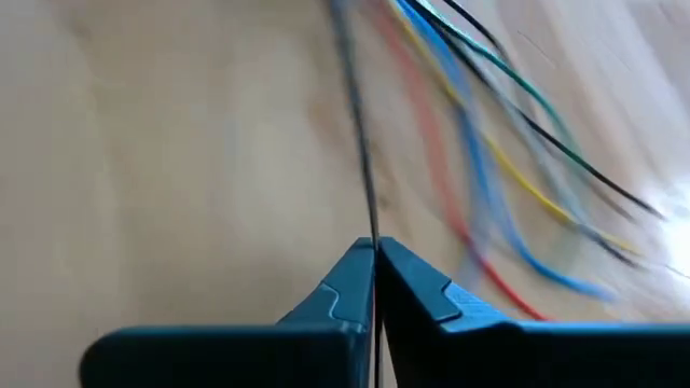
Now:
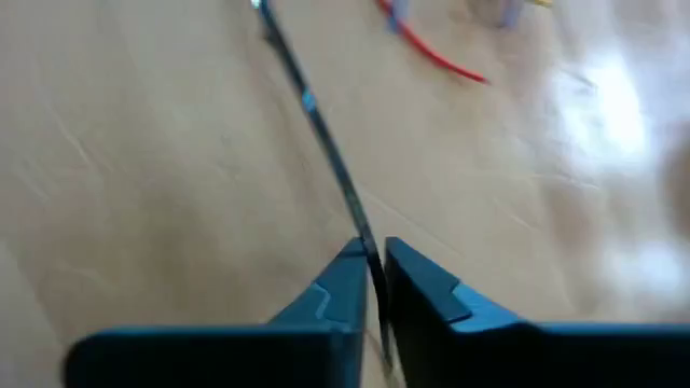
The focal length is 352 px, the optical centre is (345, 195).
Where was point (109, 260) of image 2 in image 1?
out of view
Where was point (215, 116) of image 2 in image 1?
hidden
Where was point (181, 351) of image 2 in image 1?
on the gripper
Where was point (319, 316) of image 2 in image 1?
on the gripper
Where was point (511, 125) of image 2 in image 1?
hidden
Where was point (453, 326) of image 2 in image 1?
on the gripper
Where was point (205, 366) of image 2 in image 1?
on the gripper
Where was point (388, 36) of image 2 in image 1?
[508, 259]
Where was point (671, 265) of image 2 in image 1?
out of view
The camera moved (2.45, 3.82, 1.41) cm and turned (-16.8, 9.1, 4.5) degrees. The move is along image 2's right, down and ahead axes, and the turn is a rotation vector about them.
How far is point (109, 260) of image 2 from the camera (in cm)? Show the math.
In image 1: out of view, so can't triangulate
Depth by eye ~ 9.6 cm
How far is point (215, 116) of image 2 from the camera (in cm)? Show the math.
In image 1: hidden, so can't triangulate
Depth by eye ~ 10.7 cm
